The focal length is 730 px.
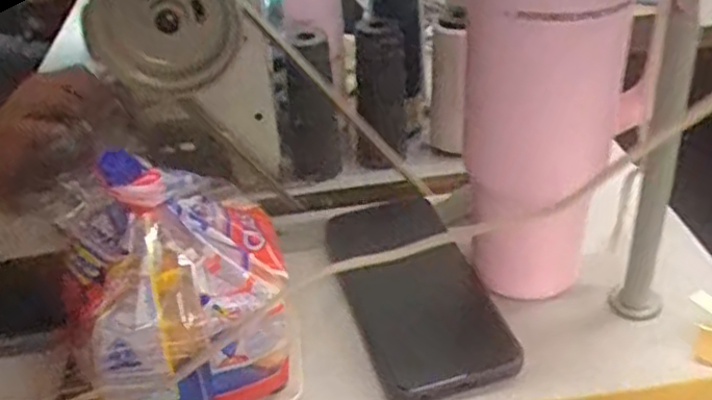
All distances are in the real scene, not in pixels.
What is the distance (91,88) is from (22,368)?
9.93 inches

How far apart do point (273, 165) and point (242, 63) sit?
105 mm

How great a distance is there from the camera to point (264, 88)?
1.760 ft

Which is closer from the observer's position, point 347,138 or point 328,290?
point 328,290

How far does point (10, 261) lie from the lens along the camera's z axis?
537mm

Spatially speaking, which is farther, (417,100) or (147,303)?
(417,100)

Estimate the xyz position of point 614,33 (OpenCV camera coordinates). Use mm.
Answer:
(129, -83, 362)

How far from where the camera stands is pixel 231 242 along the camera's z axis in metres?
0.394

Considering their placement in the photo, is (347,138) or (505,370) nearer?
(505,370)

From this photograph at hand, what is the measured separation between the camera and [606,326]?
43.4 cm

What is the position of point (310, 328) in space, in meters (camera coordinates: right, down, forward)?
(-0.026, 0.073, 0.410)

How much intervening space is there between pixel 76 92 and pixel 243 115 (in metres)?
0.151

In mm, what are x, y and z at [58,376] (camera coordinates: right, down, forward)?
(-177, 105, 432)

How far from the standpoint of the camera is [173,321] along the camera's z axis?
0.367 meters

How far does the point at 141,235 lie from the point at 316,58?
21.9 cm

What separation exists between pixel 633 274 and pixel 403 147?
22.1 centimetres

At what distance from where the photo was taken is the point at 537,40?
1.160 feet

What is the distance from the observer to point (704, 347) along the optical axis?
41.6 centimetres

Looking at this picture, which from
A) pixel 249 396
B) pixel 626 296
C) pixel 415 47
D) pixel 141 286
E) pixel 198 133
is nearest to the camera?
pixel 141 286

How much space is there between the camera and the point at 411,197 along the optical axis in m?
0.572

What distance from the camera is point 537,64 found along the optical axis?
1.188 ft

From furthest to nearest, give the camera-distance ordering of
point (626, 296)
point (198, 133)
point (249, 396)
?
point (198, 133) > point (626, 296) > point (249, 396)

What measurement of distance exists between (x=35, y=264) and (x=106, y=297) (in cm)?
21.4
